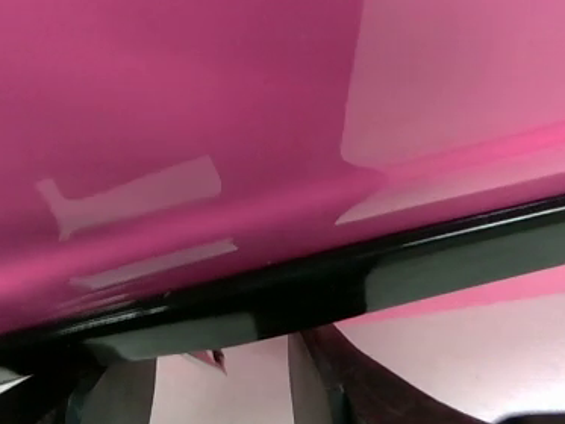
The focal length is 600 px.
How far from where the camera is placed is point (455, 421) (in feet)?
0.246

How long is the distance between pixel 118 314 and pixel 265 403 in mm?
121

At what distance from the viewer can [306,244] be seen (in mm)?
95

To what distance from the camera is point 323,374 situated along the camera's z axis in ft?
0.312

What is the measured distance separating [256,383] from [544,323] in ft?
0.337

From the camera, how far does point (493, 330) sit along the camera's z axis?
21.2 cm

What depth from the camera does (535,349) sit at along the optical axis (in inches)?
8.19

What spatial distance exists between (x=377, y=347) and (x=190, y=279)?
132 mm

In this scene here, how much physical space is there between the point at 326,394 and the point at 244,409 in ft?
0.407

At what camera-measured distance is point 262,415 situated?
7.89 inches

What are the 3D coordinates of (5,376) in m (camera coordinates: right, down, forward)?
(-0.047, 0.028, 0.098)

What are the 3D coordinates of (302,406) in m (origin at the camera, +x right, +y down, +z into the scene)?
(0.004, 0.037, 0.112)

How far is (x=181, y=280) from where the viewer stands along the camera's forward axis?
9.5 centimetres

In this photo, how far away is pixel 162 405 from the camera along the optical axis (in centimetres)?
20.4

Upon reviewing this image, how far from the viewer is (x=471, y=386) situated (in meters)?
0.202

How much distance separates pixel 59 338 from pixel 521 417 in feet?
0.253

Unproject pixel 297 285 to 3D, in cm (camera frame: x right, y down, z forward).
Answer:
(0.2, 1.2, 9.4)

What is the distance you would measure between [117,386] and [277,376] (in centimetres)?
11.4
